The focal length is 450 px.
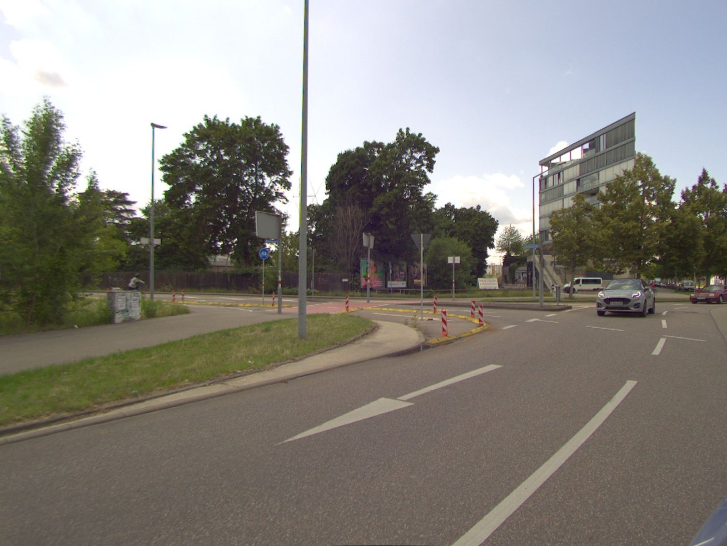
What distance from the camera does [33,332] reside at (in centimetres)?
1237

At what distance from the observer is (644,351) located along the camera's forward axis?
9.04 meters

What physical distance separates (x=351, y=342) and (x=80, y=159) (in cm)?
1084

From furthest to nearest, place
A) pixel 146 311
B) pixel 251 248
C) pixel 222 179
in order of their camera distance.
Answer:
pixel 251 248 > pixel 222 179 > pixel 146 311

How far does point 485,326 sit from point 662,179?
35673mm

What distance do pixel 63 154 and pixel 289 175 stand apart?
152 ft

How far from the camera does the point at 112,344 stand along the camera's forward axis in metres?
11.1

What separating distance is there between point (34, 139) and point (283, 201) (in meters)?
46.0

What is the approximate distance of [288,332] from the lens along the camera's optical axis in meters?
12.2

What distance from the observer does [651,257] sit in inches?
1525

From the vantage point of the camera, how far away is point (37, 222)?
46.0ft

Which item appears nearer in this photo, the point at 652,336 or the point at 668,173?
the point at 652,336

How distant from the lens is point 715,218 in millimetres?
40920

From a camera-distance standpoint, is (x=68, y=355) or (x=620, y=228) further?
(x=620, y=228)

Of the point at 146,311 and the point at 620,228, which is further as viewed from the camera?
the point at 620,228

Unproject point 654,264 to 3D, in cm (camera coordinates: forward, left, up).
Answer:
(4115, -2728, 78)

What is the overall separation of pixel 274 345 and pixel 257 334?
125 inches

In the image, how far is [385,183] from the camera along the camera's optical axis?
162 ft

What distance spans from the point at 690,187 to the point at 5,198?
54011 millimetres

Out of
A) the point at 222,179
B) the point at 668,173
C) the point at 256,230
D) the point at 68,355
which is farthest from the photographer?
the point at 222,179

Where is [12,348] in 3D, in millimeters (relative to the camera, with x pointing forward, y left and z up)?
(10120, 7573, -1576)

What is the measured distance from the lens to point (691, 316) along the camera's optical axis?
1663 cm

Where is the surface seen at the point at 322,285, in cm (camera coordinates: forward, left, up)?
(4157, 371, -111)
